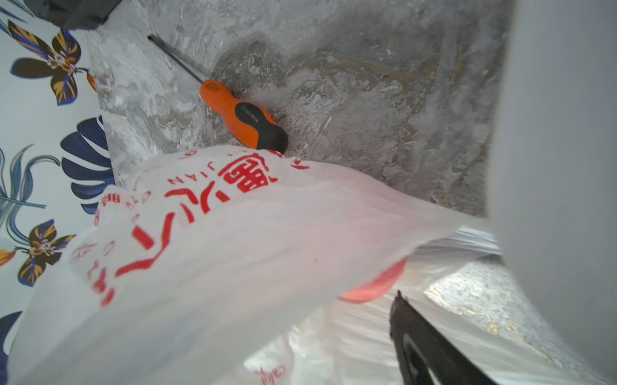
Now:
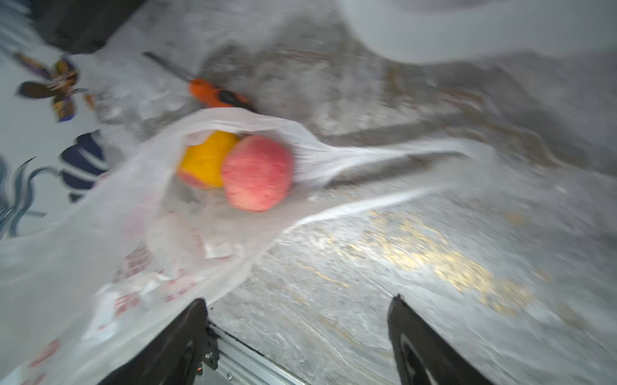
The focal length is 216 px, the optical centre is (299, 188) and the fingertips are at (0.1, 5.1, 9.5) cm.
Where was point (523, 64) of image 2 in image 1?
out of view
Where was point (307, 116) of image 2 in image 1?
[359, 154]
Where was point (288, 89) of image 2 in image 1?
[334, 111]
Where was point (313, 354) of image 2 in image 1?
out of view
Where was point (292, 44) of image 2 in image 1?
[345, 50]
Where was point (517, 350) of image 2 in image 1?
out of view
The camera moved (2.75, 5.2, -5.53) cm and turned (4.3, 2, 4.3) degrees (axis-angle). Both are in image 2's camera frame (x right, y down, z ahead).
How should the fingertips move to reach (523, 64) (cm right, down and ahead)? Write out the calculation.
Same point in image 1: out of view, so can't triangulate
Depth by eye ≈ 13.5 cm
Right of the camera ≈ 14.0 cm
Down from the camera ≈ -7.2 cm
From the fingertips = (right, down, depth) - fingertips = (14.0, -7.2, 13.5) - (0.1, 5.1, 9.5) = (13.9, -12.3, 4.0) cm
Between the fingers? no
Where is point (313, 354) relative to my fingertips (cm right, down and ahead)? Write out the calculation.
Same point in image 1: out of view, so can't triangulate
Depth by eye ≈ 26.8 cm
Right of the camera ≈ 1.8 cm
Down from the camera ≈ 19.2 cm
From the fingertips = (right, down, depth) - fingertips = (1.8, 19.2, 26.8) - (0.1, 5.1, 9.5) = (1.7, 14.1, 17.3) cm
Between the fingers? no
